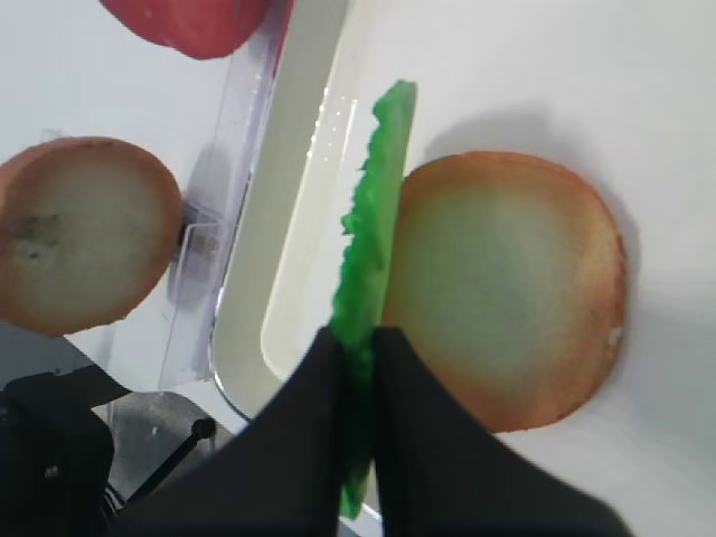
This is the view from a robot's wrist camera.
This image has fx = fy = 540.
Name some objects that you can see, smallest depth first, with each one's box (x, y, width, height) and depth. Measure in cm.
white plastic tray: [241, 0, 475, 537], 18.0 cm
brown toy bread slice: [384, 152, 242, 280], 18.4 cm
red toy vegetable: [101, 0, 170, 59], 20.7 cm
brown toy bread slice: [0, 138, 182, 197], 24.4 cm
clear plastic container: [0, 0, 291, 392], 34.4 cm

